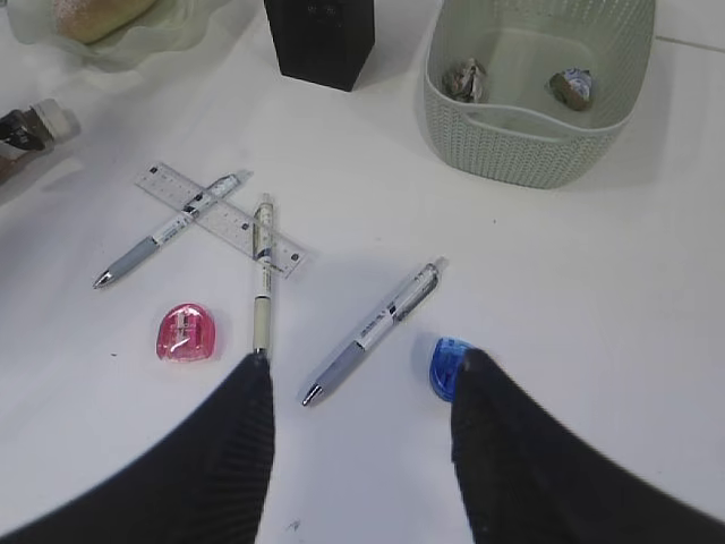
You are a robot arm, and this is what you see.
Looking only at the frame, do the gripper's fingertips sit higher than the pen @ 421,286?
no
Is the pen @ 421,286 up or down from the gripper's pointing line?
down
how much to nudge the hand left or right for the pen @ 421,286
52 mm to the right
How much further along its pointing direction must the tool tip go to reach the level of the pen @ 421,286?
264 mm
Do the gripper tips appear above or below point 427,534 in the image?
above
